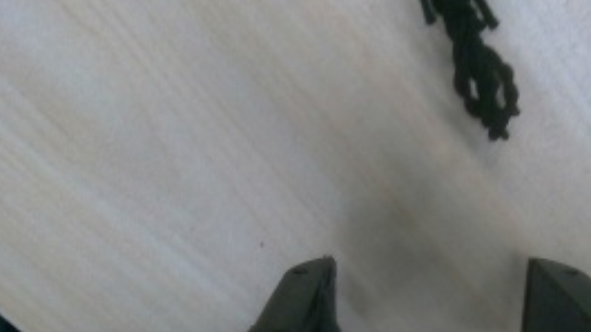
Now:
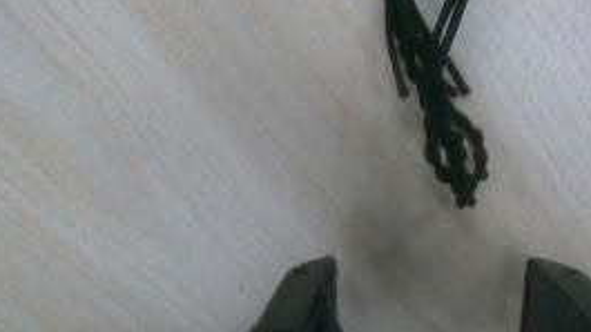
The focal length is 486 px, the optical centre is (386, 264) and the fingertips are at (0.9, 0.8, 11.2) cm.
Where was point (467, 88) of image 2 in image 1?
[495, 19]
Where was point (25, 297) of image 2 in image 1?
[45, 263]
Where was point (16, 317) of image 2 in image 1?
[34, 282]
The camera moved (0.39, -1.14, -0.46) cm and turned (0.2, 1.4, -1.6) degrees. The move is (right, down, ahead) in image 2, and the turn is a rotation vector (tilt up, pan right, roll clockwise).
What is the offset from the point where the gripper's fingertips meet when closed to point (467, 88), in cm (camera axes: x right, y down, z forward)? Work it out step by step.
Match in image 1: (495, 19)
Lens distortion: small
Without the rotation = (495, 19) rotated by (-0.2, -1.4, 1.6) degrees = (489, 25)
Shift in y = 25 - 88 = -63 px
Pixels from centre = 25 - 264 = -239 px
Depth = (focal length × move down - pixels from centre × move ahead) / shift = (486 × (-1.14) - (-239) × (-0.46)) / (-63) = (-554.04 - 109.94) / (-63) = -663.98 / (-63) = 10.5 cm
Right of the camera = (x - centre x) × depth / focal length = (467 - 386) × 10.5 / 486 = 1.8 cm
Down from the camera = (y - centre y) × depth / focal length = (88 - 264) × 10.5 / 486 = -3.8 cm
From the fingertips = (right, down, depth) - fingertips = (1.8, -3.8, 10.5) - (0.9, 0.8, 11.2) = (0.9, -4.6, -0.7) cm
Would closing now pinch that exact spot? no
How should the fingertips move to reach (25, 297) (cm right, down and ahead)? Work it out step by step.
Match in image 1: (45, 263)
Lens distortion: small
Without the rotation = (45, 263) rotated by (-0.2, -1.4, 1.6) degrees = (27, 255)
Shift in y = 255 - 297 = -42 px
Pixels from centre = 255 - 264 = -9 px
Depth = (focal length × move down - pixels from centre × move ahead) / shift = (486 × (-1.14) - (-9) × (-0.46)) / (-42) = (-554.04 - 4.14) / (-42) = -558.18 / (-42) = 13.3 cm
Right of the camera = (x - centre x) × depth / focal length = (25 - 386) × 13.3 / 486 = -9.9 cm
Down from the camera = (y - centre y) × depth / focal length = (297 - 264) × 13.3 / 486 = 0.9 cm
From the fingertips = (right, down, depth) - fingertips = (-9.9, 0.9, 13.3) - (0.9, 0.8, 11.2) = (-10.8, 0.1, 2.1) cm
Would closing now pinch that exact spot? no
